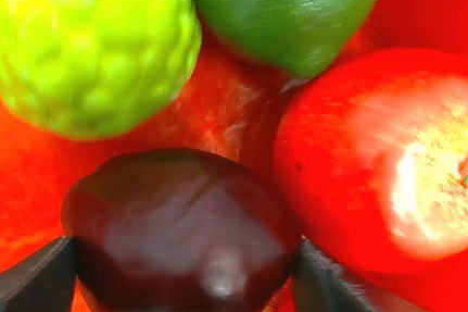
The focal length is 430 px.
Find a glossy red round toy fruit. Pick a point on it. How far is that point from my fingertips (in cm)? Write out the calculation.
Where the fingertips would meet: pixel (184, 252), depth ≈ 14.9 cm
Glossy red round toy fruit: pixel (187, 241), depth ≈ 11.3 cm
Ahead = object depth − fingertip depth = 11.3 − 14.9 = -3.6 cm
Right of the fingertips ≈ 0.1 cm
Down from the fingertips ≈ -0.7 cm
Distance = √(ahead² + right² + down²) = √((-3.6)² + 0.1² + (-0.7)²) = 3.7 cm
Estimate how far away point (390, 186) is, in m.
0.126
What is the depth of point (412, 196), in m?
0.125
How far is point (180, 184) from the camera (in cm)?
12.1
